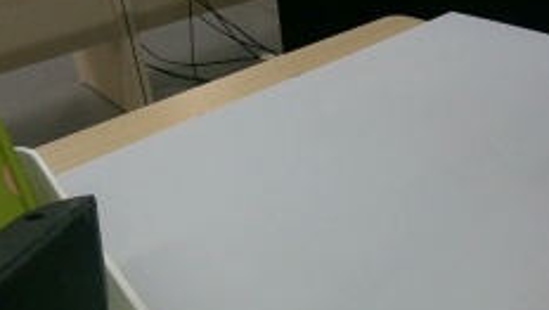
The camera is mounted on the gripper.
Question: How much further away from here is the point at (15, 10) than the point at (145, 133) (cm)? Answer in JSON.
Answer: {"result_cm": 102.8}

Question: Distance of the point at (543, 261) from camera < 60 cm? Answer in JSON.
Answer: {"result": true}

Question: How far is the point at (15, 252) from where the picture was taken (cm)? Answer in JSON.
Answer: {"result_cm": 7.0}

